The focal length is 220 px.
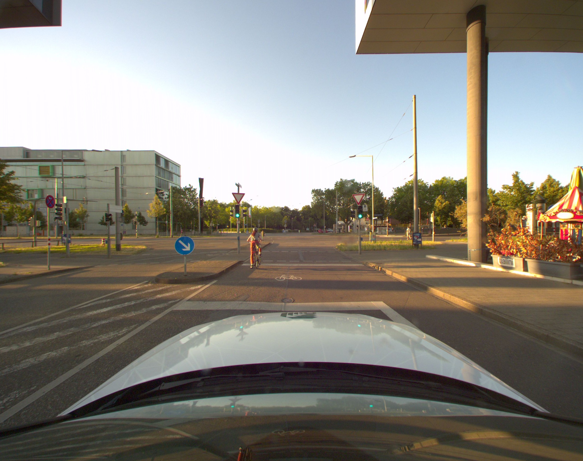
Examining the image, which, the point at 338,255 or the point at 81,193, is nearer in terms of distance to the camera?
the point at 338,255

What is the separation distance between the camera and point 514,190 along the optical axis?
22427 millimetres

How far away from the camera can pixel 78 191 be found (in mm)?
68449

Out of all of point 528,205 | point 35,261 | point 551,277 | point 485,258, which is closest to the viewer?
point 551,277

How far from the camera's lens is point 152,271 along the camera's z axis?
881cm

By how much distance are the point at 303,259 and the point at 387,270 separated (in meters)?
4.75

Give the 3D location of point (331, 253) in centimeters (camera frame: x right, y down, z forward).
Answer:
(251, 163, 1514)

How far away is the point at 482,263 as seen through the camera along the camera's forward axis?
319 inches

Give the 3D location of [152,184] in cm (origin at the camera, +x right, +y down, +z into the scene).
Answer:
(-4526, -1385, 6882)

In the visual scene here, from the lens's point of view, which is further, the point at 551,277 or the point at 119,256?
the point at 119,256

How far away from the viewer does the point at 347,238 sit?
31242 mm

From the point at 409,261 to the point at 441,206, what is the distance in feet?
152

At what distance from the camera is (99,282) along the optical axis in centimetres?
706

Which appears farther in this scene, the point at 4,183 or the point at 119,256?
the point at 4,183

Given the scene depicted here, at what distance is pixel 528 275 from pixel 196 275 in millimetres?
10092

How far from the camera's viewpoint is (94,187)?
6859 cm

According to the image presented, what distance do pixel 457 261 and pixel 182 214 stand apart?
64.0 m

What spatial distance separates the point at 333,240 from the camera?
28628 mm

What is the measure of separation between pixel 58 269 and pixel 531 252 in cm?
1748

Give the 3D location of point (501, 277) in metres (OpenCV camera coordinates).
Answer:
(5.87, 1.36, 6.21)

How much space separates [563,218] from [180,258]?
664 inches

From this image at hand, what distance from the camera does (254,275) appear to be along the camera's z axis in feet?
25.5

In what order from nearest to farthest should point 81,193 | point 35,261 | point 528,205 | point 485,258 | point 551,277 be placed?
1. point 551,277
2. point 485,258
3. point 35,261
4. point 528,205
5. point 81,193
